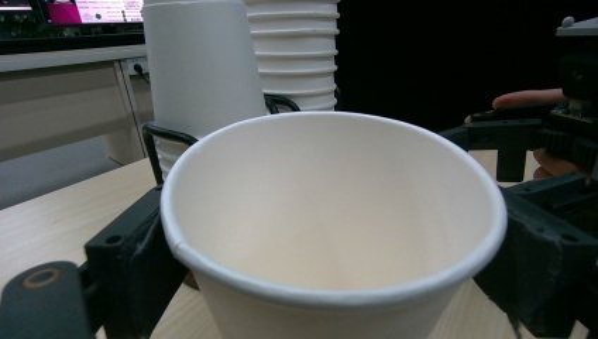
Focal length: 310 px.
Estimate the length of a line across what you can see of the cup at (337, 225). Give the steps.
Real span ~ 7.0 cm
Edges: (164, 225), (505, 225)
Span in pixels = 505 - 164 = 341 px
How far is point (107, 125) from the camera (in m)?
1.406
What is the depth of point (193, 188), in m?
0.083
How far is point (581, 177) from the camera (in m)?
0.154
